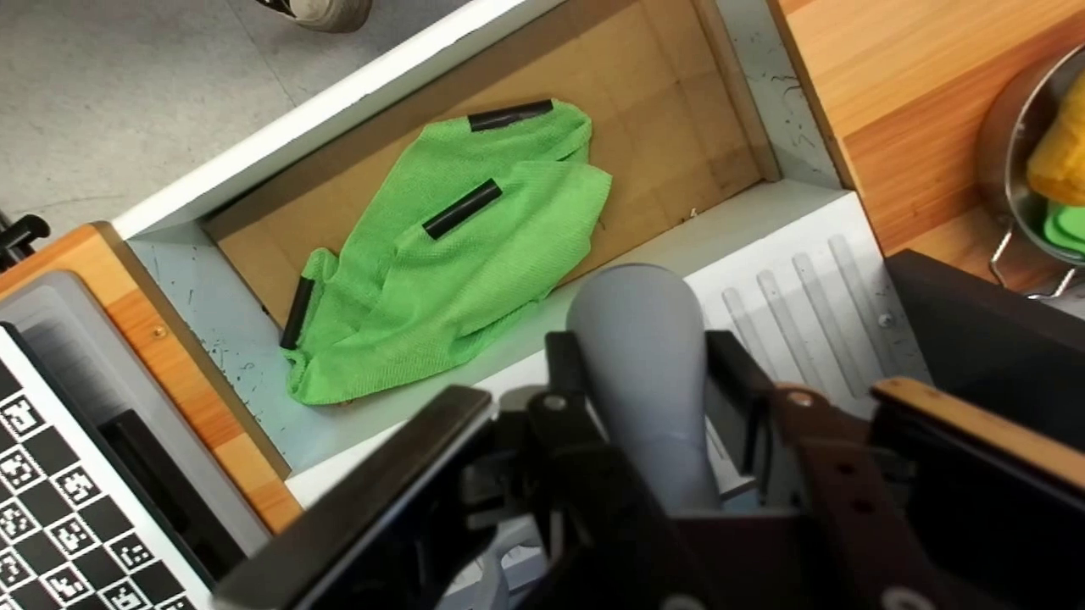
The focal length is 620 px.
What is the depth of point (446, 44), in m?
0.287
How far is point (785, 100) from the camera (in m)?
0.306
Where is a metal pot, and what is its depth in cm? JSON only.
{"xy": [1022, 113], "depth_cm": 24.6}
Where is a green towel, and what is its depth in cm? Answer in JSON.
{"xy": [420, 295], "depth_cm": 37.6}
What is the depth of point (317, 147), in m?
0.371
